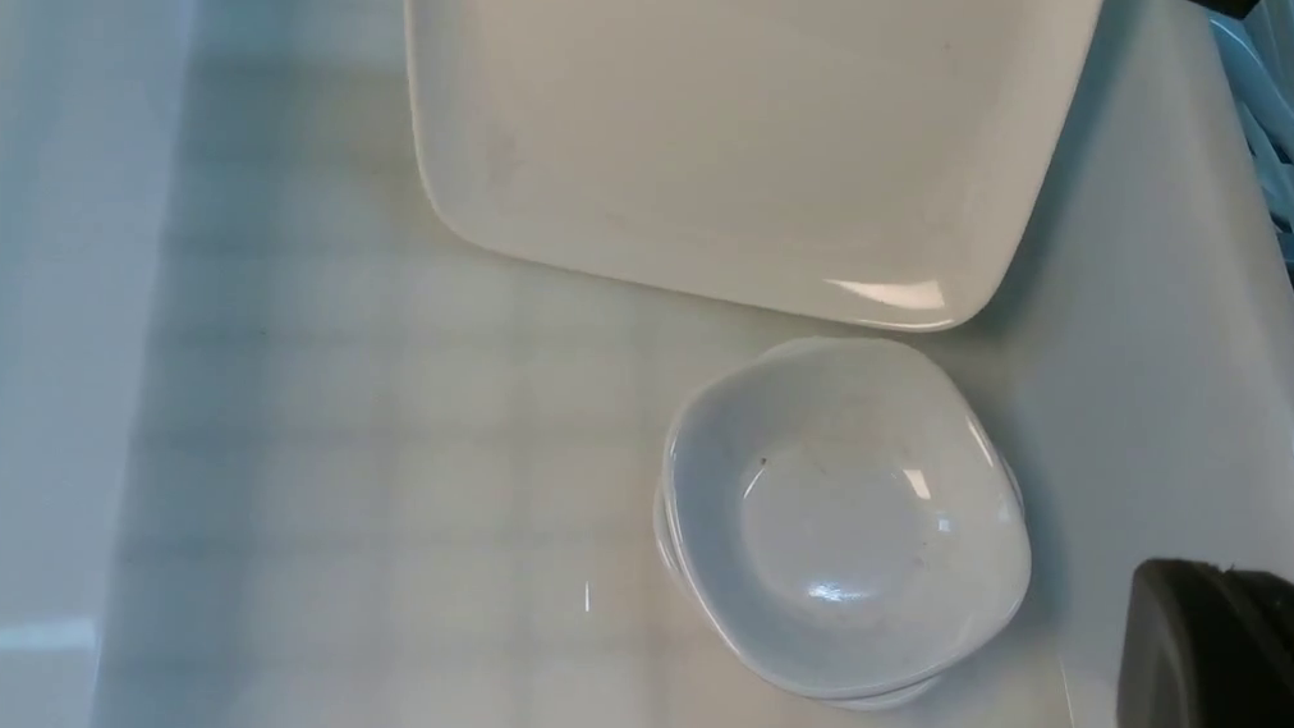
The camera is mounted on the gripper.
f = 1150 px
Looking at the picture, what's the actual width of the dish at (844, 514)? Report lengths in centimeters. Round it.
About 13 cm, judging by the image.
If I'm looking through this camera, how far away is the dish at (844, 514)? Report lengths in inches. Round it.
Roughly 17 in.
